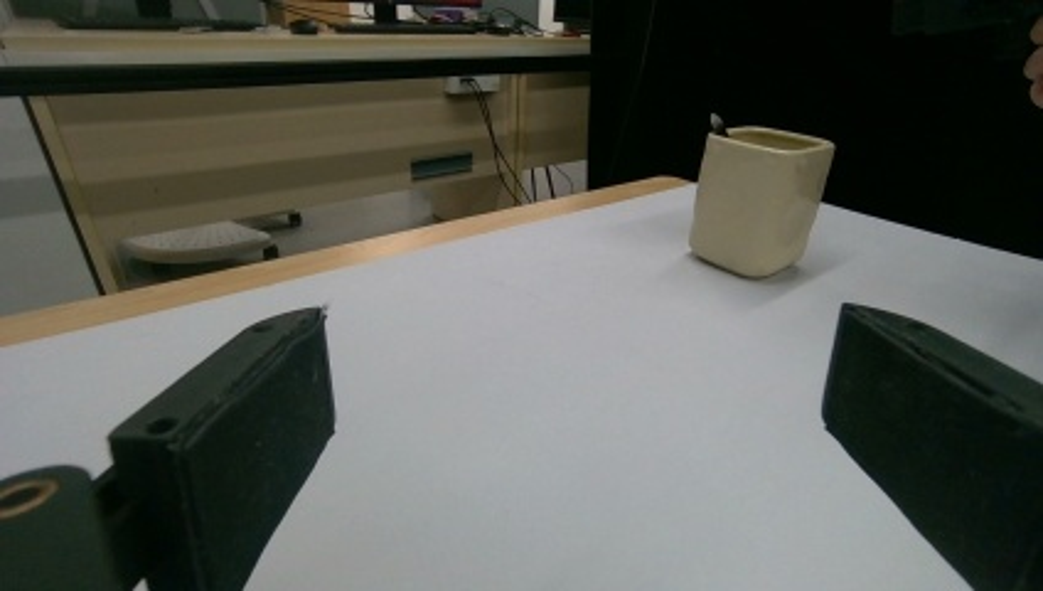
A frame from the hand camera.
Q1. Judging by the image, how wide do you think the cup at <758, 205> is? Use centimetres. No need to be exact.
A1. 10

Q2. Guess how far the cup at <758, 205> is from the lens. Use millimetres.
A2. 414

